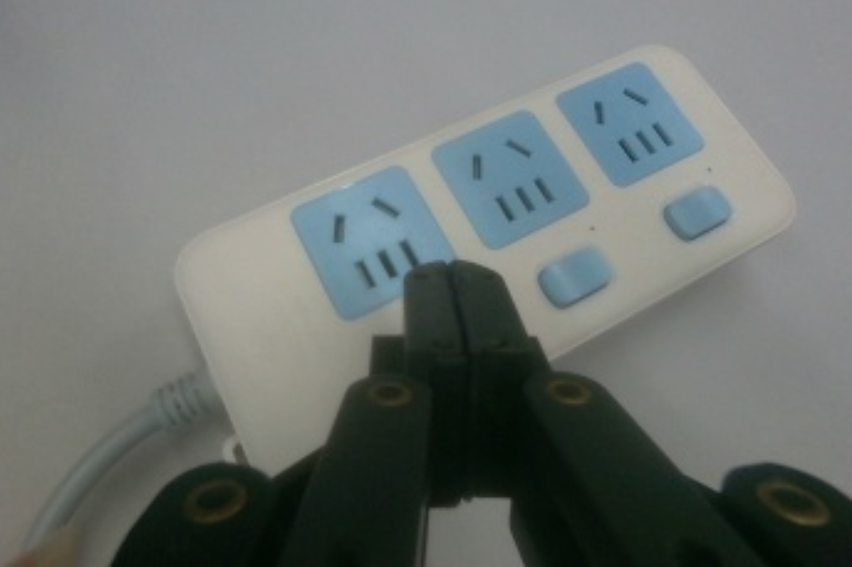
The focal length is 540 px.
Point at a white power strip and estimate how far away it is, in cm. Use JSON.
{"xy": [496, 233], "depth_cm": 14.3}
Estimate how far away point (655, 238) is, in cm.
14.6
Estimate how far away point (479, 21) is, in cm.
20.5
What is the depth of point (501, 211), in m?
0.14
